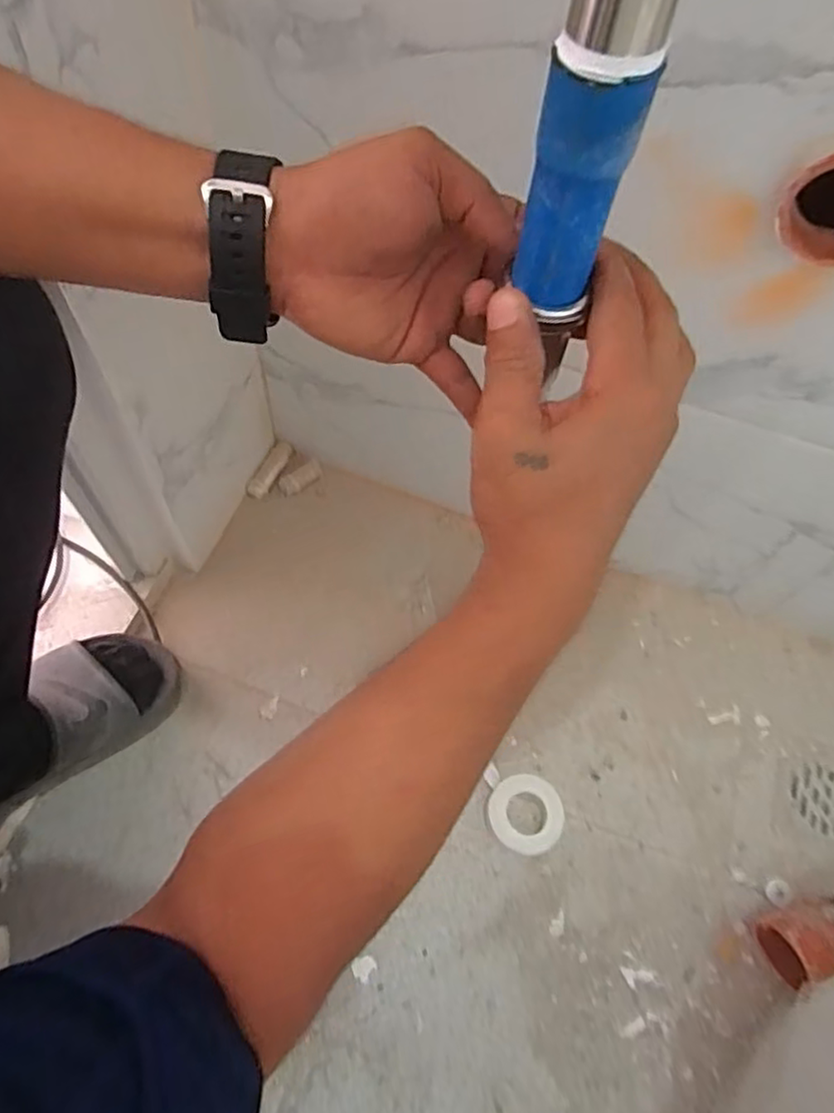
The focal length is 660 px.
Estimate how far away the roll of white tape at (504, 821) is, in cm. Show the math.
Opposite edges: (525, 773), (525, 856)
Real span ≈ 7.5 cm
Span in pixels = 856 - 773 = 83 px
Depth = focal length * real span / span in pixels = 660 * 7.5 / 83 = 59.6 cm
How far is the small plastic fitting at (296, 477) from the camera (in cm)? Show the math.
Opposite edges: (278, 490), (319, 463)
Real span ≈ 5.6 cm
Span in pixels = sqrt((319 - 278)^2 + (490 - 463)^2) = 49 px
Depth = focal length * real span / span in pixels = 660 * 5.6 / 49 = 75.4 cm
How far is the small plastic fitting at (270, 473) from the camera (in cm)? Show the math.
Opposite edges: (287, 442), (252, 498)
Real span ≈ 7.5 cm
Span in pixels = sqrt((287 - 252)^2 + (498 - 442)^2) = 66 px
Depth = focal length * real span / span in pixels = 660 * 7.5 / 66 = 75.0 cm
